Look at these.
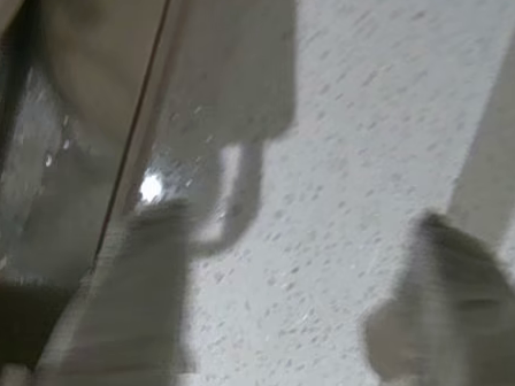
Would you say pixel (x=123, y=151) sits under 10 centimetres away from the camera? no
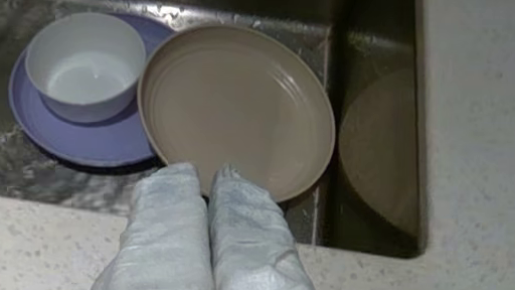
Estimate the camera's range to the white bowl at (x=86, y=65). 65.3 centimetres
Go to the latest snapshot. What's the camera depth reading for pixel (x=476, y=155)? 40.8 centimetres
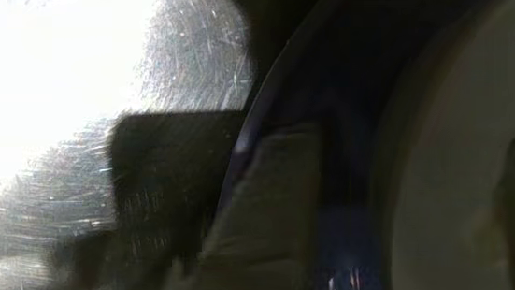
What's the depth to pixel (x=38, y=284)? 13.0 centimetres
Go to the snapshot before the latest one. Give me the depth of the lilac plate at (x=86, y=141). 60.9 centimetres
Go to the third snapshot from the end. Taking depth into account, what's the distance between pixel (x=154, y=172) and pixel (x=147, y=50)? 4.4 centimetres
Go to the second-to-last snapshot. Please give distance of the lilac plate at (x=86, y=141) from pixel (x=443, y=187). 34.5 centimetres
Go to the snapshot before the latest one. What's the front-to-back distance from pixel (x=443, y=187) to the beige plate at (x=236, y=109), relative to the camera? 24.0 centimetres
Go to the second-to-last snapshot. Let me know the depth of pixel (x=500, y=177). 40.2 centimetres
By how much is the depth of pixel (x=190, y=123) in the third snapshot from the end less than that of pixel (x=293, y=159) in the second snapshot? 32.9 centimetres
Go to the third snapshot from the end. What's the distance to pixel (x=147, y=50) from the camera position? 26.7 centimetres
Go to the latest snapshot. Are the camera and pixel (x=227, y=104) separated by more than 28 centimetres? no
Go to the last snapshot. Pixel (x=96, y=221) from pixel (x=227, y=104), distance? 3.6 centimetres
